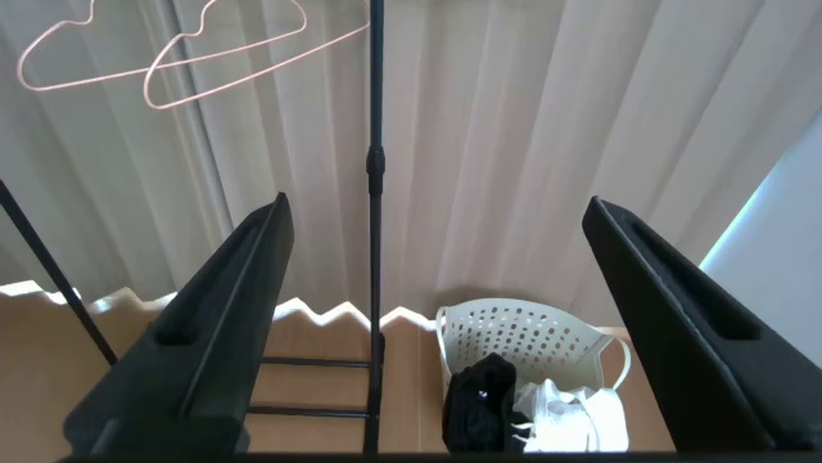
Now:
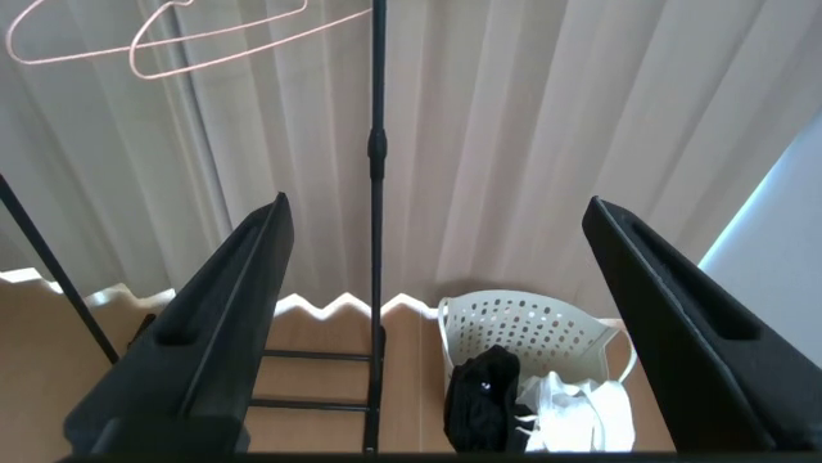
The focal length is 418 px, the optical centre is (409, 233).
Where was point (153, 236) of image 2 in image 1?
[155, 245]
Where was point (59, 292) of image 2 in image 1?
[60, 302]
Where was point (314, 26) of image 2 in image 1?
[313, 46]
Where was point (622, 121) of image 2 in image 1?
[615, 134]
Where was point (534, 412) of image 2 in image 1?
[531, 419]
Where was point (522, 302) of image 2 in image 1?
[518, 310]
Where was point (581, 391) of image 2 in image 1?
[576, 399]
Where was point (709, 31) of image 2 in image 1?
[699, 48]
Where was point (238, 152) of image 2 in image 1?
[239, 164]
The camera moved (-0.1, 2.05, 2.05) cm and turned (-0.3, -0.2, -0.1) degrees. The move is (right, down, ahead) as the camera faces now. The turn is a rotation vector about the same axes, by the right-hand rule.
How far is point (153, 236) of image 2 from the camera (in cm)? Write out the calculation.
Same point in image 1: (155, 245)
Lens distortion: small
Corrected for the turn = (155, 245) rotated by (0.3, 0.2, 0.1) degrees = (157, 242)
Parallax in y = 242 - 236 = 6 px, too small to triangulate
Depth by eye: about 117.4 cm
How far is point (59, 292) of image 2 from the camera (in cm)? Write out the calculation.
Same point in image 1: (60, 302)
Lens distortion: small
Corrected for the turn = (60, 302) rotated by (0.3, 0.2, 0.1) degrees = (63, 299)
Parallax in y = 299 - 292 = 7 px, too small to triangulate
Depth by eye: about 143.4 cm
